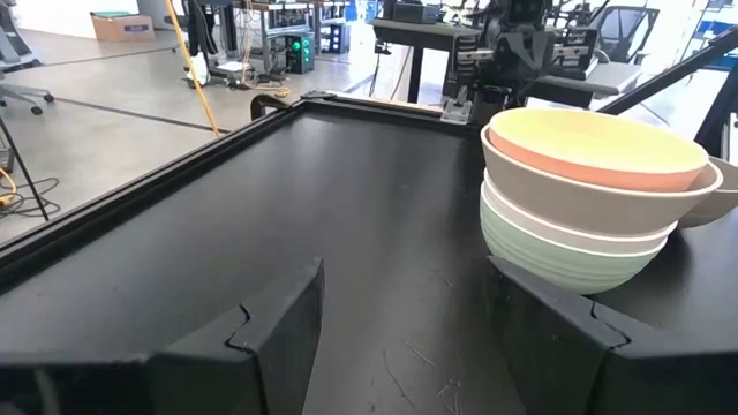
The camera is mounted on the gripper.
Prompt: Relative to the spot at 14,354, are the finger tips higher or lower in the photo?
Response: higher

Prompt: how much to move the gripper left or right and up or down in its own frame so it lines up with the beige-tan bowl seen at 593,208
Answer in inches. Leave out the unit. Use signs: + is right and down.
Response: +5.4, +1.1

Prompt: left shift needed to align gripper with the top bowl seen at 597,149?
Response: no

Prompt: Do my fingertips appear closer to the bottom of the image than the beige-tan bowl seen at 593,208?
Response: yes

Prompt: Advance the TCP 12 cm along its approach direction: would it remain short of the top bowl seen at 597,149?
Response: yes

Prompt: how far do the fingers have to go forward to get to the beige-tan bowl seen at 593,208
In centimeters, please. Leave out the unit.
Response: 13.7

